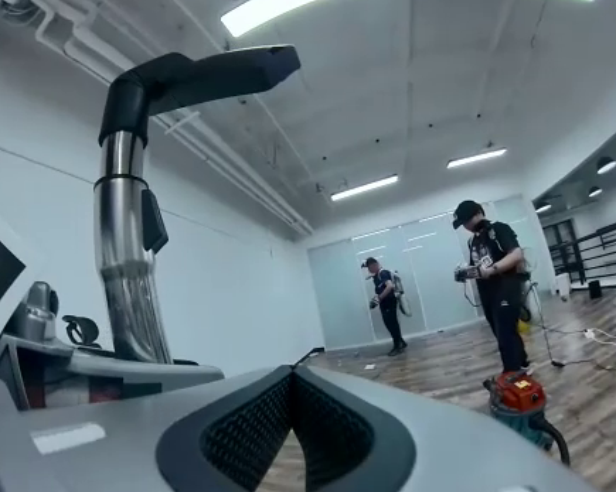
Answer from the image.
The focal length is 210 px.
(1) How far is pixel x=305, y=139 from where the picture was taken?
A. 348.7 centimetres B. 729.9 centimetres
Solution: A. 348.7 centimetres
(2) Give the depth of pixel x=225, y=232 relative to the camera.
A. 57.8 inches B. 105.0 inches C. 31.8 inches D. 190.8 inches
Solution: B. 105.0 inches
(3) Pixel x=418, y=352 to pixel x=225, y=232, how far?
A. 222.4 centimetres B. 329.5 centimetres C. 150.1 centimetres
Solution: B. 329.5 centimetres
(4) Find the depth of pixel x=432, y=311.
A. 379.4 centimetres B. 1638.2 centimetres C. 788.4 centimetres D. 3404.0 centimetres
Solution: A. 379.4 centimetres
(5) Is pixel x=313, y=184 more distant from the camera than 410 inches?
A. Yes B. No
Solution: B. No
